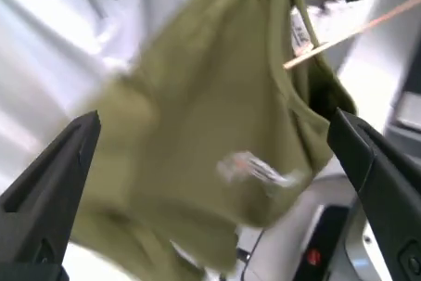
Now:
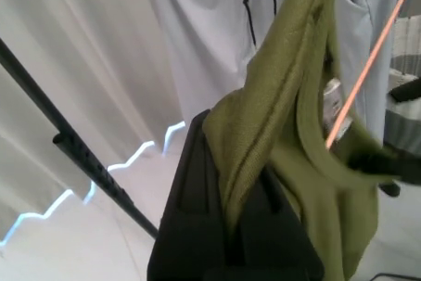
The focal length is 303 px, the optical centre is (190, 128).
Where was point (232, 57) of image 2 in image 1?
[90, 36]
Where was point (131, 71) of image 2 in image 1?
[4, 91]
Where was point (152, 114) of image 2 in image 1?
[47, 129]
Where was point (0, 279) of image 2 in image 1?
out of view
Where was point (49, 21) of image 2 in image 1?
out of view
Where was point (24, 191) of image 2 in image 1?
out of view
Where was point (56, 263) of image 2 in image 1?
out of view
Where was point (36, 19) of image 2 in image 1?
out of view
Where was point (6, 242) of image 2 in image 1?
out of view
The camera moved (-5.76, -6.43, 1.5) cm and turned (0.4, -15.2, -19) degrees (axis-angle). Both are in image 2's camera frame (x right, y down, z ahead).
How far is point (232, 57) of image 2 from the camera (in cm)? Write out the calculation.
Same point in image 1: (90, 36)
Lens distortion: small
Without the rotation = (90, 36) rotated by (-0.4, 15.2, 19) degrees = (206, 28)
Shift in y = 28 - 57 = -29 px
Pixels from centre = 28 - 128 = -100 px
Depth = (focal length * move down - pixels from centre * move ahead) / shift = (303 * (-6.43) - (-100) * 1.5) / (-29) = (-1948.29 - (-150)) / (-29) = -1798.29 / (-29) = 62.0 cm
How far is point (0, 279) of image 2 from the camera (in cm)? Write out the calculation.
Same point in image 1: out of view, so can't triangulate
Depth by eye ≈ 121.3 cm
